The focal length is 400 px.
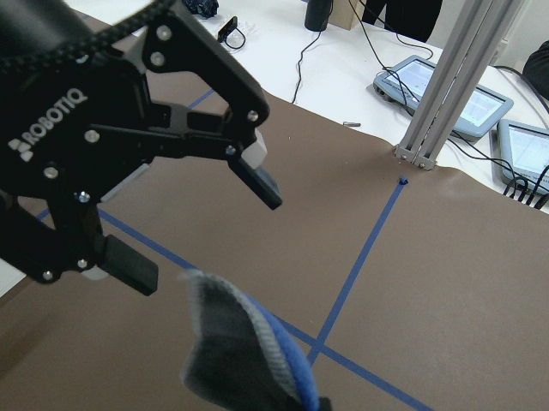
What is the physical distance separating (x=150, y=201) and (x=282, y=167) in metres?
0.216

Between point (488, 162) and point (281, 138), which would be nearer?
point (281, 138)

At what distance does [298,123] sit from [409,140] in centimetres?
20.0

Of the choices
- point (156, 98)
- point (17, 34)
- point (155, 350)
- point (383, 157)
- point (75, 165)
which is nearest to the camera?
point (17, 34)

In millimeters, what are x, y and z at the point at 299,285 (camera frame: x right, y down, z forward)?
(31, 105, 511)

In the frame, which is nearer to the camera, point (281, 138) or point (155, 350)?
point (155, 350)

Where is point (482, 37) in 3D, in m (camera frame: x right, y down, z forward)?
(0.271, -0.219, 0.518)

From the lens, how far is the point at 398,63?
1.075 meters

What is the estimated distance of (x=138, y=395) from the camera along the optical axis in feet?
1.333

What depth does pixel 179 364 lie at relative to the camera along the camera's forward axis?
43.0 centimetres

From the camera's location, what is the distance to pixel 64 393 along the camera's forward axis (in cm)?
40.0

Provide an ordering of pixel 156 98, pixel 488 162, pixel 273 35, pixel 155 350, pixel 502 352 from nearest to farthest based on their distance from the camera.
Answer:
1. pixel 155 350
2. pixel 502 352
3. pixel 156 98
4. pixel 488 162
5. pixel 273 35

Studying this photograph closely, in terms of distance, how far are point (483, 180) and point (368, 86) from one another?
1.275 feet

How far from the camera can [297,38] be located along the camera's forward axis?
3.888ft

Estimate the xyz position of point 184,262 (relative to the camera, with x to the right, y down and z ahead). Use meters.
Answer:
(-0.118, 0.076, 0.515)

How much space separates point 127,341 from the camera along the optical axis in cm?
44.1

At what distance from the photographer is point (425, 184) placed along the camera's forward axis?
66.1 cm

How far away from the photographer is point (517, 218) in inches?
24.81

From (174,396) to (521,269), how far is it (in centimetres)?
49.3

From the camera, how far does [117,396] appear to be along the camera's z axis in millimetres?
403

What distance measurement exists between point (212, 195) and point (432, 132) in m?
0.362

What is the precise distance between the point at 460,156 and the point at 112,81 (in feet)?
2.832

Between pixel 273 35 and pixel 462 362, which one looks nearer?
pixel 462 362
